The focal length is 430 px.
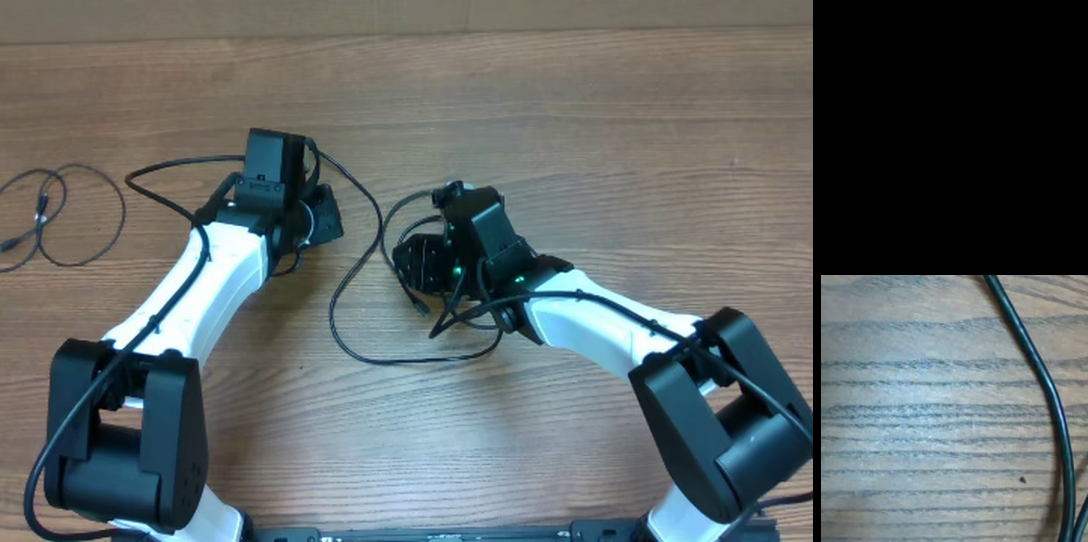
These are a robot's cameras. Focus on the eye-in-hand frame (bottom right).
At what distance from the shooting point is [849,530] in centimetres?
15.9

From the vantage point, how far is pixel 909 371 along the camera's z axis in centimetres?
16.9

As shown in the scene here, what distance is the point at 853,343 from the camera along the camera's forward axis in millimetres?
162

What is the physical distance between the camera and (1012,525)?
0.180 metres

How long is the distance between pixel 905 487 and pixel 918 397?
1.42 inches

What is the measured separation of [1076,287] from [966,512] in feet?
0.362

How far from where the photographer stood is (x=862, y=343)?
6.43 inches

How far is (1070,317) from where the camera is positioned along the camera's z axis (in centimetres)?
19.3

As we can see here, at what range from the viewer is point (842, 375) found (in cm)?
16.1

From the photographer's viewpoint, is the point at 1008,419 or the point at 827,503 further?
the point at 1008,419

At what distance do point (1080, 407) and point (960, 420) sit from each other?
5.7cm

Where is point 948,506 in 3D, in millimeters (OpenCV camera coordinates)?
(-3, 40, 171)

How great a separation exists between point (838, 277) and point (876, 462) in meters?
0.073

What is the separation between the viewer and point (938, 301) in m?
0.174

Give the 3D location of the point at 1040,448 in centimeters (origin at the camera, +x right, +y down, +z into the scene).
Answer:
(3.7, 1.7, 18.5)

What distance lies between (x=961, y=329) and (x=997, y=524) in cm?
8.2

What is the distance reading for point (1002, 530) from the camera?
178 mm

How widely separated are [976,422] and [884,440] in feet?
0.127

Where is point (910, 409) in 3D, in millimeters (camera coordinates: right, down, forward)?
(-18, 0, 168)
